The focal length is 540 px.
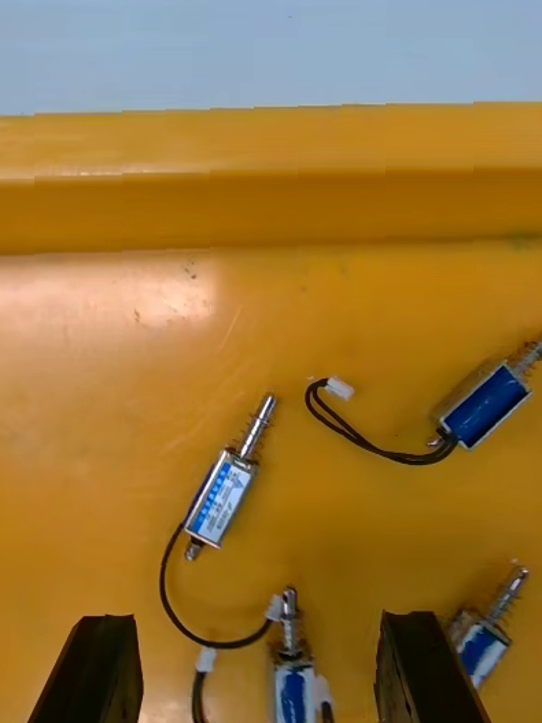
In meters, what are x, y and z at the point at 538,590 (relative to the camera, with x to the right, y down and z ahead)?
(0.098, 0.084, 0.195)

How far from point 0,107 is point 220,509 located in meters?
0.158

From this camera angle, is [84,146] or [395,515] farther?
[395,515]

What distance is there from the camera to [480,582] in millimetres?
194

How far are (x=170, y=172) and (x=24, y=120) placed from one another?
0.034 meters

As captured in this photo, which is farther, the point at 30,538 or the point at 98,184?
the point at 30,538

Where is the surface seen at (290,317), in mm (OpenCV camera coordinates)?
(7, -15, 189)

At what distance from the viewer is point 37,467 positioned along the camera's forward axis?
0.187 m

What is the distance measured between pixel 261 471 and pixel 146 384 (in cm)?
5.1

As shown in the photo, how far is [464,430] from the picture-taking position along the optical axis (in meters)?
0.179

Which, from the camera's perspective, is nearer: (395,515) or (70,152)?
(70,152)

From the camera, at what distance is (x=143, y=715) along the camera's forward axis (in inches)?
7.51

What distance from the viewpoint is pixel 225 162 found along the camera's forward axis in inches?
4.79

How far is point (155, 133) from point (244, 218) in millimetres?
41

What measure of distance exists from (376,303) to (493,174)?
68 millimetres

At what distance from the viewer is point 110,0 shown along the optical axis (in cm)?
18.7

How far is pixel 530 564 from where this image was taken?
195 millimetres

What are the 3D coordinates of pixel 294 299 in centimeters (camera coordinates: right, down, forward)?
(0.8, -2.1, 18.9)

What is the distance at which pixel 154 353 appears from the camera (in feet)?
0.616

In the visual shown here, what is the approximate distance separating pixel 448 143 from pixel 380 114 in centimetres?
1.7

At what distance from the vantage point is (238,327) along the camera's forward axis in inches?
7.43
